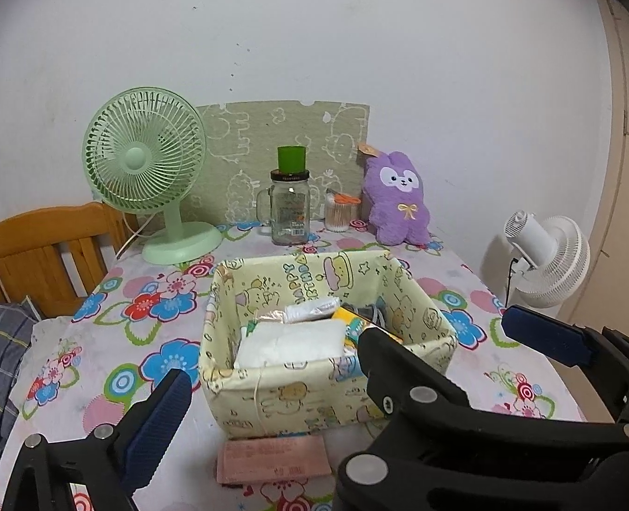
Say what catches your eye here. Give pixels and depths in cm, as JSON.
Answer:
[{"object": "pink flat packet", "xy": [274, 459], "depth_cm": 18.5}]

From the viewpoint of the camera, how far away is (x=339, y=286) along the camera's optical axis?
32.3 centimetres

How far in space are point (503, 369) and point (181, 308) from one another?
1.444 feet

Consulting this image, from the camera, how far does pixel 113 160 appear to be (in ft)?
1.123

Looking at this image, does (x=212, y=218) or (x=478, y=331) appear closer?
(x=478, y=331)

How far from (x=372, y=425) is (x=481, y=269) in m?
0.792

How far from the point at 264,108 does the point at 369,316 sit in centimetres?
49.0

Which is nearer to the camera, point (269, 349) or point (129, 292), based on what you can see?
point (269, 349)

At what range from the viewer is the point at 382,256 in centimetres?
32.2

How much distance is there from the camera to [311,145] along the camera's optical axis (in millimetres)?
610

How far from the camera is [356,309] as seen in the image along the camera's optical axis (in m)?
0.308

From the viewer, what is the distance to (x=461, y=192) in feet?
2.303

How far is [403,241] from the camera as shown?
591 mm

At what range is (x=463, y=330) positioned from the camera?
346 millimetres

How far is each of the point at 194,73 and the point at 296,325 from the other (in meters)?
0.572

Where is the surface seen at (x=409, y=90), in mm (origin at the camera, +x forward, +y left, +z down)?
(568, -222, -394)

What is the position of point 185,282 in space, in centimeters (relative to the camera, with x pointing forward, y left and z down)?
(43.2, 21.0, 4.0)

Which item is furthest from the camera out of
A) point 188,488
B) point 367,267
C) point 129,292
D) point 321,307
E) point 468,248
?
point 468,248
